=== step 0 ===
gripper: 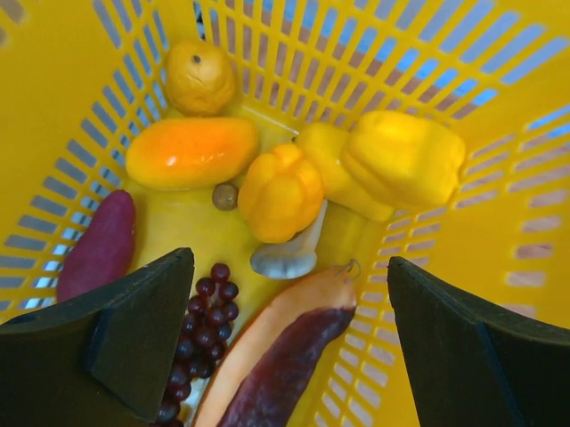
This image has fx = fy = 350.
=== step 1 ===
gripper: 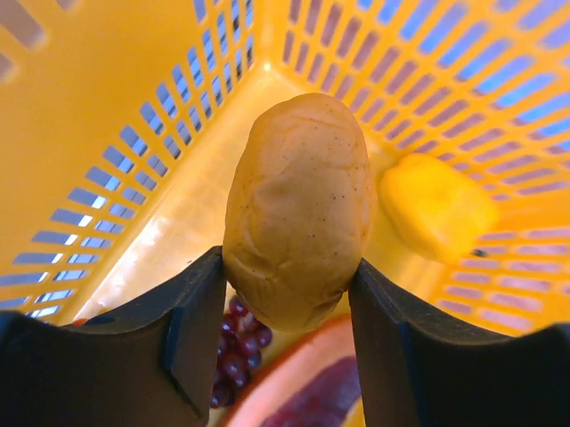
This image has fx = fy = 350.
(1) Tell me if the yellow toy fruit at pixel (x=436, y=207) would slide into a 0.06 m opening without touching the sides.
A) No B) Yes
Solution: A
